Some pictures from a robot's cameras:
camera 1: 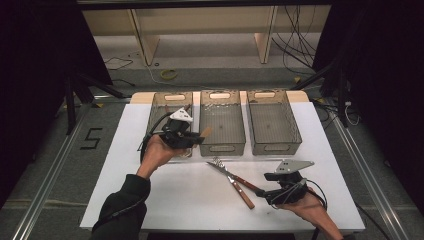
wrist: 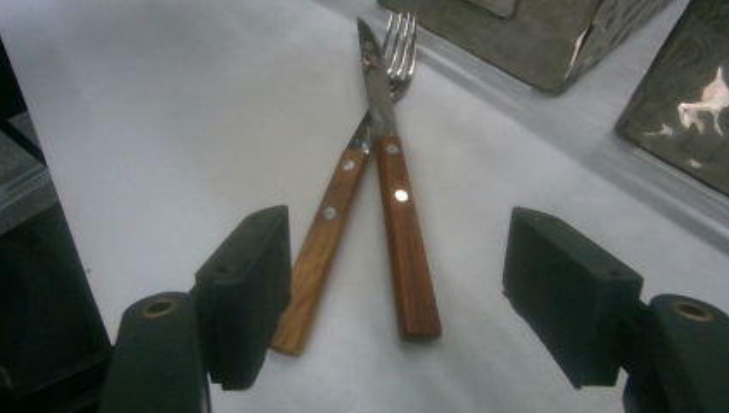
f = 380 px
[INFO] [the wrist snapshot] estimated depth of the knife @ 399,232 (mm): 160
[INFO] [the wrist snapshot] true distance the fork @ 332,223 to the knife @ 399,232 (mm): 30
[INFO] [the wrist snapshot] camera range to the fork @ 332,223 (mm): 167
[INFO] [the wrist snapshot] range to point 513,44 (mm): 194
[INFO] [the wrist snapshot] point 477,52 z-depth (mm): 219
